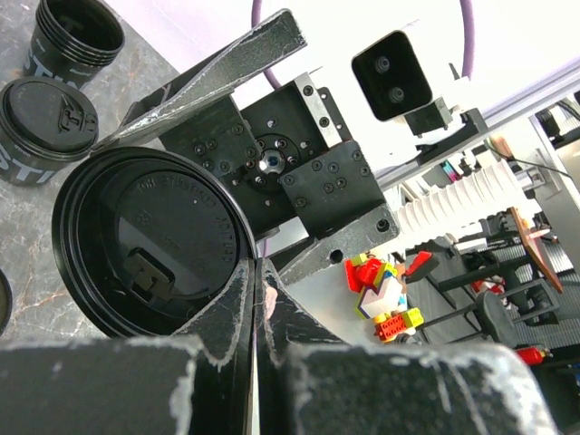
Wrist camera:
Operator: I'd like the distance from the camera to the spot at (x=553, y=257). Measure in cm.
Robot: 328.1 cm.
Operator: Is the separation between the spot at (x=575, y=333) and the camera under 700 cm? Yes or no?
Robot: yes
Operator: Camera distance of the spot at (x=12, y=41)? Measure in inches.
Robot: Somewhere near 18.1 in.
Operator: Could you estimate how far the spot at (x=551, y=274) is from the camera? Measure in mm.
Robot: I'd say 3060 mm.
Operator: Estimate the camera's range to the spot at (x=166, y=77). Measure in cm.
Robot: Maybe 66.0 cm.
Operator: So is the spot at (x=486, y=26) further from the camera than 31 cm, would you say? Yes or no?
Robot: yes
